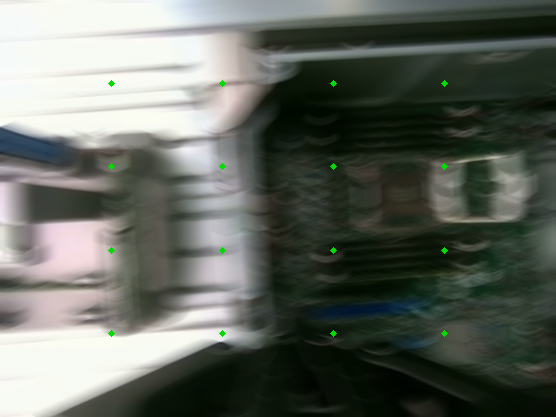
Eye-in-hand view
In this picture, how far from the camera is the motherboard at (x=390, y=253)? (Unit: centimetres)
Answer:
Its depth is about 35.2 centimeters.
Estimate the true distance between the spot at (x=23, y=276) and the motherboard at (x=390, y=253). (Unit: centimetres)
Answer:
Approximately 38.9 centimeters.
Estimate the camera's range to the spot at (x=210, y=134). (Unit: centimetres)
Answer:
It's 36.7 centimeters away.
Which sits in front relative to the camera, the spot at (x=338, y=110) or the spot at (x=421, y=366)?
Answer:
The spot at (x=421, y=366), I think.
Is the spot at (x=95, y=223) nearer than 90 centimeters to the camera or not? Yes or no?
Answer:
yes
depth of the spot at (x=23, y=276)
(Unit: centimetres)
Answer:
About 36.1 centimeters from the camera.
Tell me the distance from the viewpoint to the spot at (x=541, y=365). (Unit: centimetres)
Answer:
It's roughly 35.9 centimeters from the lens.
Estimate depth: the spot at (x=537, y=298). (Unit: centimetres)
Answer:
About 36.1 centimeters.
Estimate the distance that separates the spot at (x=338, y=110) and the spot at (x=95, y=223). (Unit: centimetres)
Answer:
~28.1 centimeters
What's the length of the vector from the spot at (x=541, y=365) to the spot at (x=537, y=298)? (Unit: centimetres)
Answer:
They're about 7.0 centimeters apart.
